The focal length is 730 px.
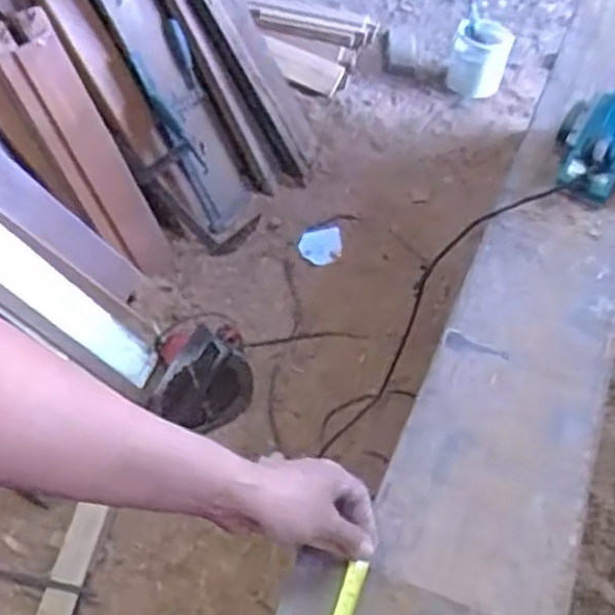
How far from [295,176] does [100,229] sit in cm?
59.8

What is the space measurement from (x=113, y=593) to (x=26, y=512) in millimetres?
245

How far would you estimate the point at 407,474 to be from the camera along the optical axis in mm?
747

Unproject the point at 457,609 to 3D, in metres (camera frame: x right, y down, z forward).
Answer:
(0.127, 0.256, 0.619)

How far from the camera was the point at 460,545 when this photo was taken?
2.280ft

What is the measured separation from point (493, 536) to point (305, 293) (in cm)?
114.9

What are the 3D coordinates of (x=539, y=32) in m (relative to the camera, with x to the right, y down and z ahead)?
(0.837, -0.990, 2.632)

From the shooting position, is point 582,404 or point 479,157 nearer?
point 582,404

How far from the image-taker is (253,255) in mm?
1853

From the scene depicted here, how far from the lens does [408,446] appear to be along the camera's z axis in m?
0.770

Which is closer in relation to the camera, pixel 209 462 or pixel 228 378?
pixel 209 462

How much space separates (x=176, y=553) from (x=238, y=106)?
3.634ft

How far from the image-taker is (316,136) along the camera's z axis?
2097 mm

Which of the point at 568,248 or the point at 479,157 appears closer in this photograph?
the point at 568,248

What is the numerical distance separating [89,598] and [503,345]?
89.6cm

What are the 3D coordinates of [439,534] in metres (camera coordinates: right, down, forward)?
(0.128, 0.219, 0.705)

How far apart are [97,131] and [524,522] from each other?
1.327m

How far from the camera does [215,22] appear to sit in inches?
69.84

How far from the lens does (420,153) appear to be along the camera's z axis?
7.247 feet

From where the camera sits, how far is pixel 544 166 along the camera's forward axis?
3.583ft

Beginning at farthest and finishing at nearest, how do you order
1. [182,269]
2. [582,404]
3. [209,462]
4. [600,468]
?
[182,269], [600,468], [582,404], [209,462]

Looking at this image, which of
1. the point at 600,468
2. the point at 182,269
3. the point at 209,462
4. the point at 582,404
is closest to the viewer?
the point at 209,462

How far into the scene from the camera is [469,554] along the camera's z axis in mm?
691
